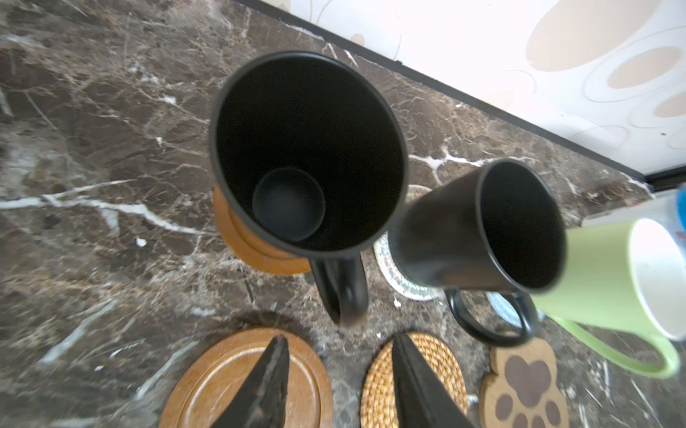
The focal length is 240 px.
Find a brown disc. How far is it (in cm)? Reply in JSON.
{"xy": [255, 251], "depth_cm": 18.0}
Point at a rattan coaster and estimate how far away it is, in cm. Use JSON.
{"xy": [377, 406], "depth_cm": 19.2}
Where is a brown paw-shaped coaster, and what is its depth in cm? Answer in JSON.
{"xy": [522, 400], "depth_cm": 24.0}
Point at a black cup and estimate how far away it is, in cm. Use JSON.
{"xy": [480, 235], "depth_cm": 13.6}
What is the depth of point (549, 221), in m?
0.16
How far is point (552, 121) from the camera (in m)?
0.39
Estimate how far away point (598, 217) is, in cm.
32.7
